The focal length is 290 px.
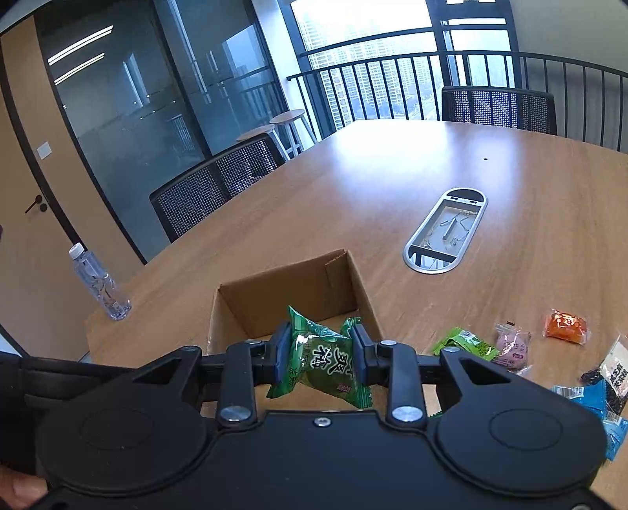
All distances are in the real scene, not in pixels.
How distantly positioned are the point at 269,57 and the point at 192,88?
0.75 m

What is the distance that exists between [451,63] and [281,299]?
183.4 centimetres

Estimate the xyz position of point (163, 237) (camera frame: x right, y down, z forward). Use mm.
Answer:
(-1146, -159, 1914)

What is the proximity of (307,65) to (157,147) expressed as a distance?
148.6cm

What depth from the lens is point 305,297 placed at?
1.136 feet

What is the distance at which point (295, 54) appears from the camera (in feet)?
7.06

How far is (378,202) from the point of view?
57.2cm

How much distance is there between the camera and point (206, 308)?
462 millimetres

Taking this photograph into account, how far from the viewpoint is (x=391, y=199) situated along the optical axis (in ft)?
1.87

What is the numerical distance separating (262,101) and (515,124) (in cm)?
202.2

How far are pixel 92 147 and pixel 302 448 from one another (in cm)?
207.8

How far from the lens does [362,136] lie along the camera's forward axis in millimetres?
932

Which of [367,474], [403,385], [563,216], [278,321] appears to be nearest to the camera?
[367,474]

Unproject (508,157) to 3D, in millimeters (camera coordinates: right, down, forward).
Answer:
(465, -256, 590)

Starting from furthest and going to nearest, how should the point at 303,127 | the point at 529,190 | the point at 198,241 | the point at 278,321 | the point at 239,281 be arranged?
1. the point at 303,127
2. the point at 198,241
3. the point at 529,190
4. the point at 278,321
5. the point at 239,281

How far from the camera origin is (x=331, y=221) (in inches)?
22.17

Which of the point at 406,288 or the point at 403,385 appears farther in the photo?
the point at 406,288

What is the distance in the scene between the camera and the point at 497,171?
55.4 cm

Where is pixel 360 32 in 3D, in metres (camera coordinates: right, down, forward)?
(0.293, -1.726, 1.720)

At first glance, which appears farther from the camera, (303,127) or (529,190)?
(303,127)

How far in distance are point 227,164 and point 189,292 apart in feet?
1.81

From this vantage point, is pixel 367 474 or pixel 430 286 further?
pixel 430 286

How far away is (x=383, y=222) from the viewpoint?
0.52 m
